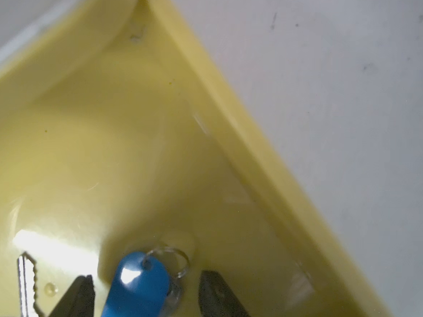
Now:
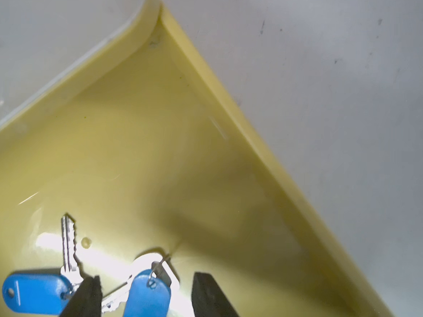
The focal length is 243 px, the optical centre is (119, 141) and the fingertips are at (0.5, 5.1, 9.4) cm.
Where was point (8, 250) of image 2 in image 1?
out of view
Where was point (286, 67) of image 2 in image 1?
[303, 70]
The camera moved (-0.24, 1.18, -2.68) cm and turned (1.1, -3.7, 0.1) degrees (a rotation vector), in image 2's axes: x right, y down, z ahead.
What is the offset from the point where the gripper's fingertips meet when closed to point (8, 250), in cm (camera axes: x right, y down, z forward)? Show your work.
Same point in image 1: out of view, so can't triangulate
Estimated depth ≈ 15.0 cm
Right of the camera ≈ -6.9 cm
Down from the camera ≈ 6.3 cm
Offset = (right, down, depth) - fingertips = (-6.9, 6.3, 15.0) - (0.5, 5.1, 9.4) = (-7.4, 1.2, 5.6) cm
If I closed now, would that point be between the fingertips? no
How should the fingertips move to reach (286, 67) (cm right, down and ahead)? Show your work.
Same point in image 1: (303, 70)
Lens distortion: small
Corrected for the turn = (303, 70) rotated by (-1.1, 3.7, -0.1) degrees = (328, 71)
Shift in x = 328 - 286 = 42 px
Pixels from centre = 328 - 119 = 209 px
Depth = (focal length · move right - pixels from centre · move ahead) / shift = (243 · (-0.24) - 209 · (-2.68)) / 42 = (-58.32 - (-560.12)) / 42 = 501.8 / 42 = 11.9 cm
Right of the camera ≈ 8.1 cm
Down from the camera ≈ -3.4 cm
Offset = (right, down, depth) - fingertips = (8.1, -3.4, 11.9) - (0.5, 5.1, 9.4) = (7.6, -8.5, 2.5) cm
If I closed now, would that point be between the fingertips? no
